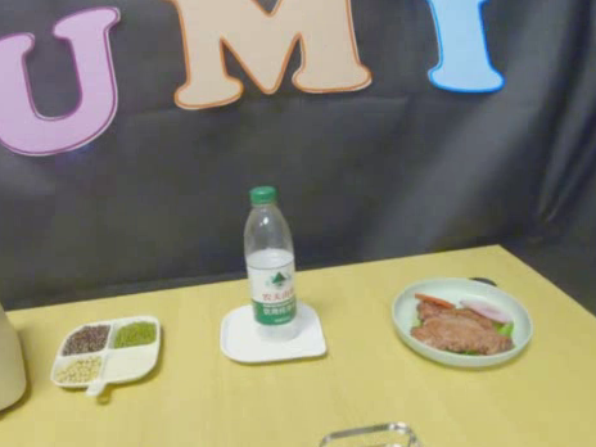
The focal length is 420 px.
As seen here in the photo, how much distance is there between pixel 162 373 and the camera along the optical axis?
48.7 cm

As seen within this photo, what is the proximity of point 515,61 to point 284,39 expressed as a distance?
45.6 cm

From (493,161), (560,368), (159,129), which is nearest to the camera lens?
(560,368)

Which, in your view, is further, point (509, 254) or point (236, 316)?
point (509, 254)

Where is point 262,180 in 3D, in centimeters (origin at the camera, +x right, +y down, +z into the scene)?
(-5.9, -8.6, 72.3)

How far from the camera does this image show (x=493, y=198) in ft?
2.633

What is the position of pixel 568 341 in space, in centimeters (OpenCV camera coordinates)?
(39.7, 16.9, 49.7)

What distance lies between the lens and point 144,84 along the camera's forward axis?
629mm

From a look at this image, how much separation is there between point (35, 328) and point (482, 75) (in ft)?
3.203

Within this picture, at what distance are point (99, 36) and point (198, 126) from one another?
0.258 metres

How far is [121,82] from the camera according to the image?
2.035ft

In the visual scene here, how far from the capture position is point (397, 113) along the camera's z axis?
72.0cm

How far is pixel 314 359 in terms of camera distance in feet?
1.660

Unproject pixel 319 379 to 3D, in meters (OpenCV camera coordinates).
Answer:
(0.027, 0.210, 0.466)

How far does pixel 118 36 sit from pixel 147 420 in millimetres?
658

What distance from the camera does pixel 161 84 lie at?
2.083ft

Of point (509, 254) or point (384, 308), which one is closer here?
point (384, 308)

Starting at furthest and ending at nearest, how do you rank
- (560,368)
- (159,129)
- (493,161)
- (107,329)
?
(493,161)
(159,129)
(107,329)
(560,368)

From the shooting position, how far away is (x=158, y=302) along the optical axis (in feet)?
2.247

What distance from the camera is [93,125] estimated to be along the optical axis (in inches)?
25.00

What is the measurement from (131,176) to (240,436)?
51.3cm

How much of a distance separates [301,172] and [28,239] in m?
0.520
